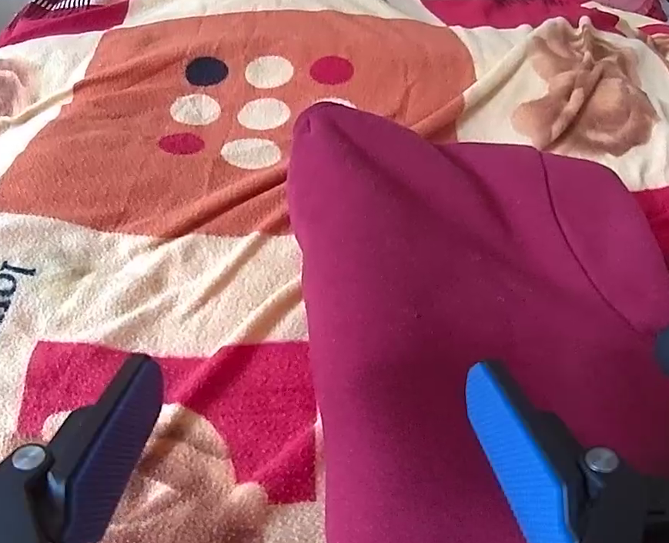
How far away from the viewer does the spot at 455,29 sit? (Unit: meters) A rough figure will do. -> 0.38 meters.
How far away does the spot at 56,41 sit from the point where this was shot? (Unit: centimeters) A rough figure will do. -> 36 centimeters.
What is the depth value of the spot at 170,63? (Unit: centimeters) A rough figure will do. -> 34 centimeters.
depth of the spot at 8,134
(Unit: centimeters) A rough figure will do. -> 31 centimeters.
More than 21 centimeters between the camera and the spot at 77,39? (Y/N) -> Y.
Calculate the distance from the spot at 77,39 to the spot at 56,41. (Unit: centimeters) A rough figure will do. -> 2 centimeters.
